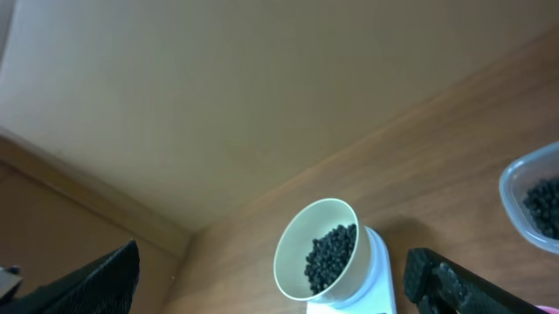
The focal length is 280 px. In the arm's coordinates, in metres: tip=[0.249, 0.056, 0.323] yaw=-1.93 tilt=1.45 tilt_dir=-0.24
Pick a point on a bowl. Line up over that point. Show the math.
Bowl: pixel (328, 213)
Where the gripper would land: below the image
Error right in the image ≈ -0.136 m
Error up in the image ≈ 0.294 m
Image right, in the arm's axes = (cos(yaw), sin(yaw)) = (cos(-1.93), sin(-1.93)) = (-0.352, -0.936)
Image up, in the arm's axes = (-sin(yaw), cos(yaw)) = (0.936, -0.352)
Move = error right × image right + error up × image up = -0.136 × (-0.352, -0.936) + 0.294 × (0.936, -0.352) = (0.323, 0.024) m
New position = tip + move = (0.249, 0.056) + (0.323, 0.024) = (0.572, 0.080) m
Length of the move = √(0.323² + 0.024²) = 0.324 m
Lined up already (within 0.02 m)? 0.324 ≥ 0.02, so no
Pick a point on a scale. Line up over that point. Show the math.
Scale: pixel (371, 300)
Where the gripper would land: below the image
Error right in the image ≈ -0.126 m
Error up in the image ≈ 0.154 m
Image right, in the arm's axes = (cos(yaw), sin(yaw)) = (cos(-1.93), sin(-1.93)) = (-0.352, -0.936)
Image up, in the arm's axes = (-sin(yaw), cos(yaw)) = (0.936, -0.352)
Move = error right × image right + error up × image up = -0.126 × (-0.352, -0.936) + 0.154 × (0.936, -0.352) = (0.188, 0.064) m
New position = tip + move = (0.249, 0.056) + (0.188, 0.064) = (0.437, 0.120) m
Length of the move = √(0.188² + 0.064²) = 0.199 m
Lined up already (within 0.02 m)? 0.199 ≥ 0.02, so no
